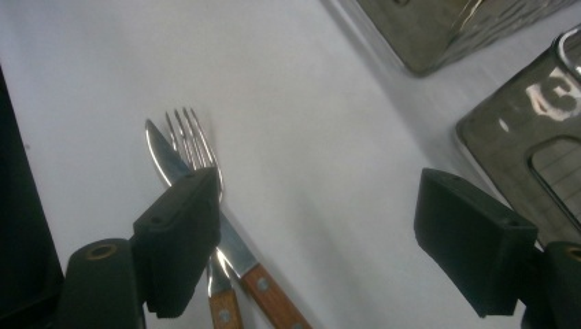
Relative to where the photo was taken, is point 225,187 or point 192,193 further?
point 225,187

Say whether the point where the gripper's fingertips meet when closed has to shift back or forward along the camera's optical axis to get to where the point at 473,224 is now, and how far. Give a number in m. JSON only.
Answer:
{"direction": "back", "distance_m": 0.042}

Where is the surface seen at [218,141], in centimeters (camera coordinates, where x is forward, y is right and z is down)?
(18.6, -4.5, -1.4)

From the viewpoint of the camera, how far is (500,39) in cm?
20.7

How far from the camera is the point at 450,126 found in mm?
191

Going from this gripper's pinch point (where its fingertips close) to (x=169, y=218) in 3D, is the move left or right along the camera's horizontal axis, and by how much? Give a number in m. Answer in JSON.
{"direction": "left", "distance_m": 0.037}

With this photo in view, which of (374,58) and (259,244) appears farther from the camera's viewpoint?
(374,58)

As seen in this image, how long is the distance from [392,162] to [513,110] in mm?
65

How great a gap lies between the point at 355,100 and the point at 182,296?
0.526ft

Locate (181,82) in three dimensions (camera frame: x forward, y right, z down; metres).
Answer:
(0.198, -0.072, -0.055)

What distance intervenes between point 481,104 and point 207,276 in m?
0.176

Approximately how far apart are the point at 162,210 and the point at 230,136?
0.390 feet

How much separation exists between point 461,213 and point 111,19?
0.250 m

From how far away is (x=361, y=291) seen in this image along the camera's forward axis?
0.529 ft

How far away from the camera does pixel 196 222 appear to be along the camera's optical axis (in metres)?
0.079

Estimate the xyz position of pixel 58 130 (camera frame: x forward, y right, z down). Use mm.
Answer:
(187, -147, -21)

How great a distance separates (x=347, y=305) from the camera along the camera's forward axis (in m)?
0.159

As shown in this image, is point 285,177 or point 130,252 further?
point 285,177

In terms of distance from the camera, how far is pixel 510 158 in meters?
0.157

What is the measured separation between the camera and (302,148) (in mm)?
186

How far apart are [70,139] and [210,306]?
5.35 inches

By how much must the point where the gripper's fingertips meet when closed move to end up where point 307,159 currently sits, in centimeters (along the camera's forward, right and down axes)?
(7.1, 0.2, -1.0)

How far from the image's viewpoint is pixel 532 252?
0.064 metres

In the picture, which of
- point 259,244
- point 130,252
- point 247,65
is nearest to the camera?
point 130,252

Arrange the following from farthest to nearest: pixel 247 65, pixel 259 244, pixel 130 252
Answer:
pixel 247 65 → pixel 259 244 → pixel 130 252

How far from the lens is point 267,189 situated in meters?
0.177

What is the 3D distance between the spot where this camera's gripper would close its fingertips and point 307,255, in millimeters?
70
